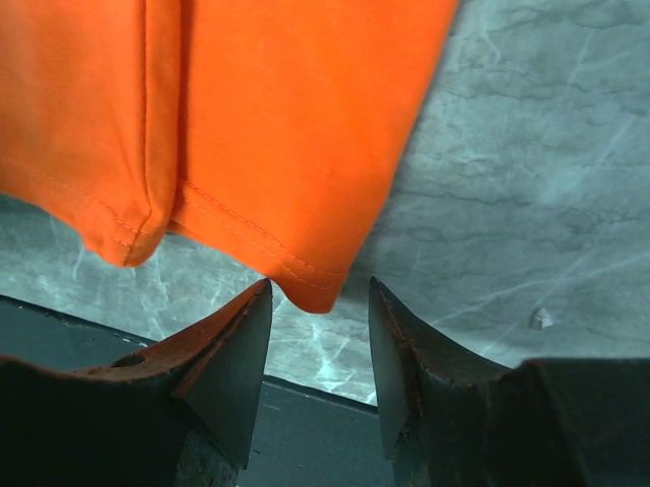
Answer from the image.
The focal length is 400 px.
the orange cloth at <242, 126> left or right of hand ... Left.
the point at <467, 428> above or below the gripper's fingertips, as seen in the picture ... Below.
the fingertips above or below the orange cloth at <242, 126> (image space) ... Below.
